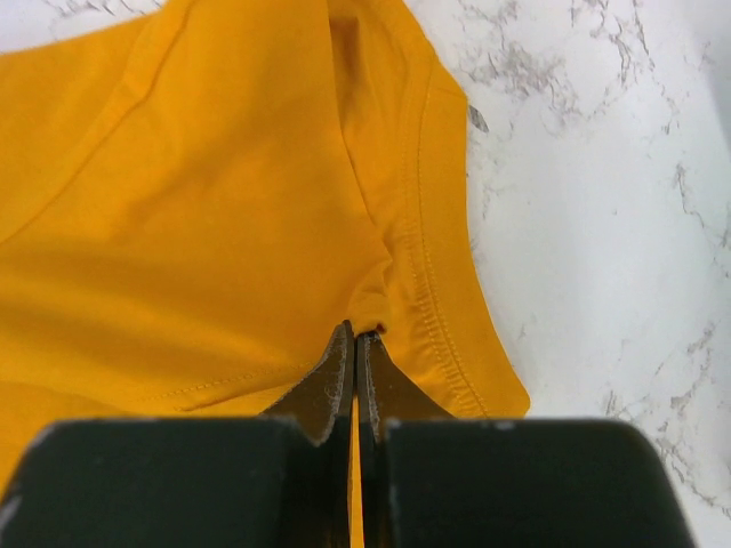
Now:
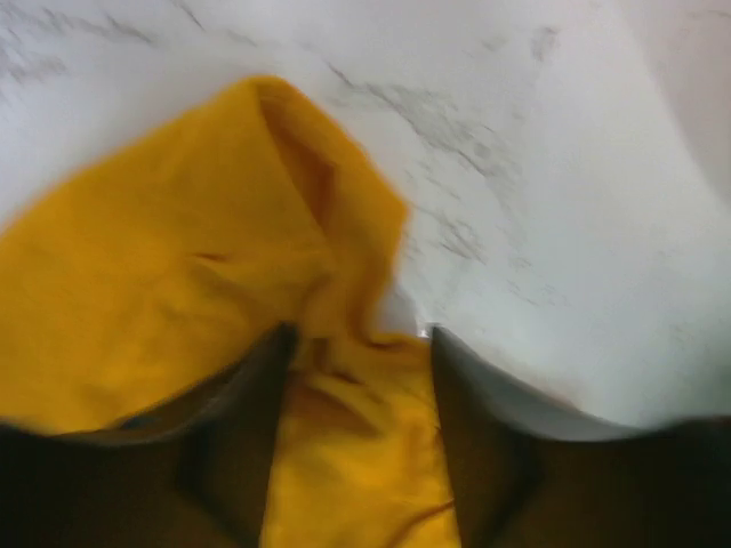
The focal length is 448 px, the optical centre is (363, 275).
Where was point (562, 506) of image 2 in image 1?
on the gripper
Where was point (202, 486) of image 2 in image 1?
on the gripper
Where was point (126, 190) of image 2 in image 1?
out of view
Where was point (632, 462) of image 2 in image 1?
on the gripper
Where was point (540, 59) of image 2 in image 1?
out of view
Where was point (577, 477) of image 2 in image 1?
on the gripper
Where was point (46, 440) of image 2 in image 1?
on the gripper
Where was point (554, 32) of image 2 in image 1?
out of view
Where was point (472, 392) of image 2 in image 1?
on the gripper
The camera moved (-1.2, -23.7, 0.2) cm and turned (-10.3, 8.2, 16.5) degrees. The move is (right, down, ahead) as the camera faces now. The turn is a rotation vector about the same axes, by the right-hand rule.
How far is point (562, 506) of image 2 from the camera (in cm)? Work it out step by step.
Match in image 1: it moves with the camera, so can't triangulate
Depth ≈ 5.6 cm
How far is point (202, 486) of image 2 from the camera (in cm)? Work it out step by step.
Match in image 1: it moves with the camera, so can't triangulate
Depth ≈ 7.2 cm
